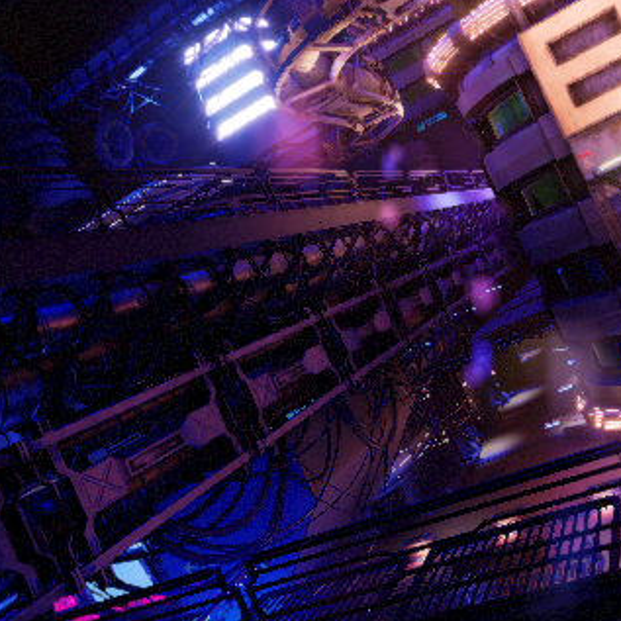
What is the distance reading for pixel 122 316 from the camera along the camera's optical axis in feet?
41.6

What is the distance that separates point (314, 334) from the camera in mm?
19187

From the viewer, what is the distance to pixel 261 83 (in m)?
55.7

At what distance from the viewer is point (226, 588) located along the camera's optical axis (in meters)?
8.23

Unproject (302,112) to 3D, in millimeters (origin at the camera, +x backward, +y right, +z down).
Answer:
(-23972, -190, -7698)

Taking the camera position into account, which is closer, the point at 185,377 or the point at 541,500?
the point at 185,377

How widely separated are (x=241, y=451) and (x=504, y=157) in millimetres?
12661

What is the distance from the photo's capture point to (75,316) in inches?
466

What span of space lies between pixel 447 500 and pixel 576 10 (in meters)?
15.3

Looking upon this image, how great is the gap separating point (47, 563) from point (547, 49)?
54.1 feet

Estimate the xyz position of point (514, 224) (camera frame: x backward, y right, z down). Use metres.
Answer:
(-23.28, 8.00, -3.40)

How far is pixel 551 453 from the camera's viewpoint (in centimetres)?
4512

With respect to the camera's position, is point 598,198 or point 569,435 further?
point 569,435

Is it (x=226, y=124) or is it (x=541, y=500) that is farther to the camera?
(x=226, y=124)

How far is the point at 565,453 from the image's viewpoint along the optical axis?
4377 centimetres

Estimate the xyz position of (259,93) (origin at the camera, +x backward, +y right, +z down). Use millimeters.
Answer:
(-55732, -4202, -19482)

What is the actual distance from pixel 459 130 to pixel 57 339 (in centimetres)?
4041

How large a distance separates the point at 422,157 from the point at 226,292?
34616 mm

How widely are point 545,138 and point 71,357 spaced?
14.6m

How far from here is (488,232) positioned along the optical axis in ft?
139

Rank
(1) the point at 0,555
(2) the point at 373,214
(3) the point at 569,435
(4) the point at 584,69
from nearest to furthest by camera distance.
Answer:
(1) the point at 0,555, (4) the point at 584,69, (2) the point at 373,214, (3) the point at 569,435

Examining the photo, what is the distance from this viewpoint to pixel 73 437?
12489 millimetres

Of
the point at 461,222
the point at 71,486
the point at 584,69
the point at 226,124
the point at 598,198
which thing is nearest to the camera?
the point at 71,486
